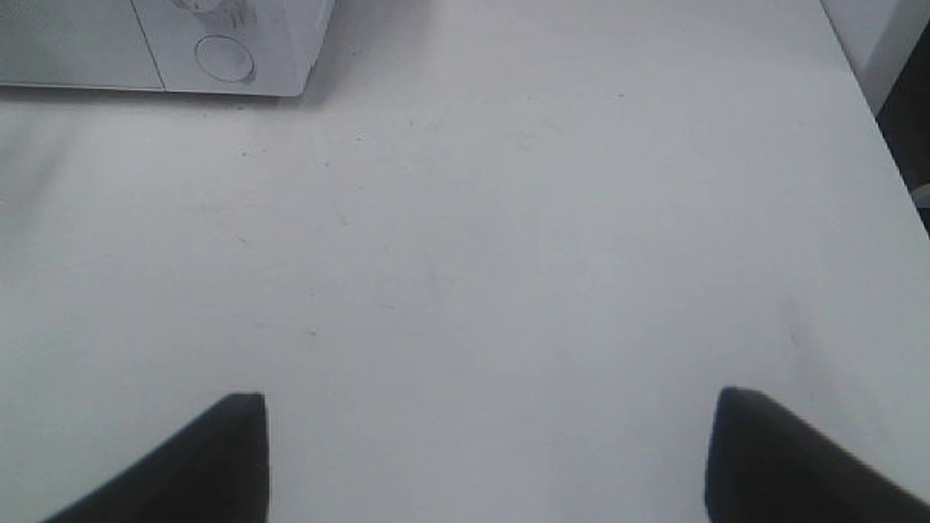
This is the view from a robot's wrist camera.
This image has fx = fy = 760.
If the camera had to face away from the round button located at (225, 61), which way would it rotate, right or left?
a) right
b) left
a)
To move the microwave located at (144, 0) away from the middle of the image, do I slide it right or left?
a) left
b) right
a)
Suppose a robot must pull the microwave located at (144, 0), not push it, so it ends up further off-centre in the image. Which side of the microwave located at (144, 0) should the gripper hold, right or left?
a) left
b) right
a)
